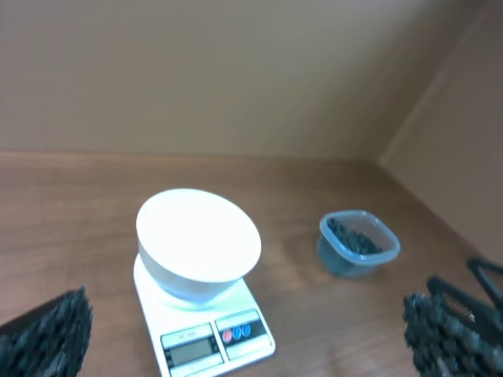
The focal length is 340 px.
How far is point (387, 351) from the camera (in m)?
0.528
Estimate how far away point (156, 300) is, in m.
0.432
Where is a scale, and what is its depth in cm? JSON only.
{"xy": [211, 336], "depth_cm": 42.3}
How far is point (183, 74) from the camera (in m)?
0.648
